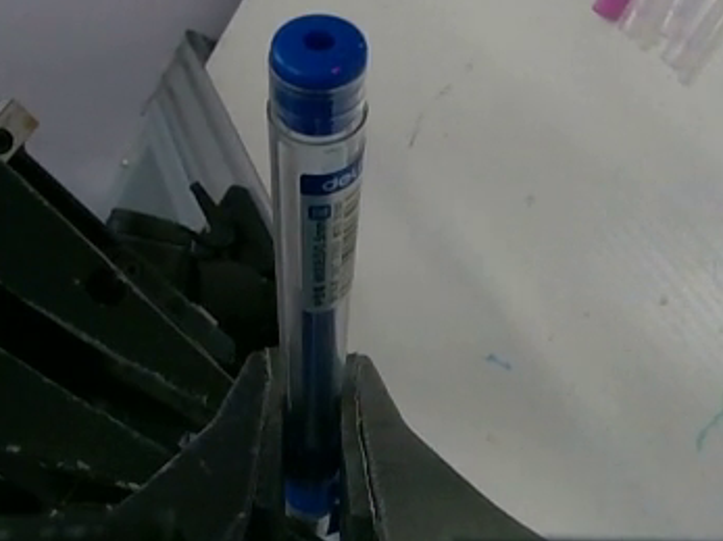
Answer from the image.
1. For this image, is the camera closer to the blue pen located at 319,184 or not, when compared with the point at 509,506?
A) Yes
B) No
A
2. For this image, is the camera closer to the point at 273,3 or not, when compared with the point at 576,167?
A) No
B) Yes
A
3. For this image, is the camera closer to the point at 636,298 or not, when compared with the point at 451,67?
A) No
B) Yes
B
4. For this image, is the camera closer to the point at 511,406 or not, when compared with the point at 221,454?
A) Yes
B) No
B
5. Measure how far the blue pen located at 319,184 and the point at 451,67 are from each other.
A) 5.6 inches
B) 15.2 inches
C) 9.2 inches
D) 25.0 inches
B
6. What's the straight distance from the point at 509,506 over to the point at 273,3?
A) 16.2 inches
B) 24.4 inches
A
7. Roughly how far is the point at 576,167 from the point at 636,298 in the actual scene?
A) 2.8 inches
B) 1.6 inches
A
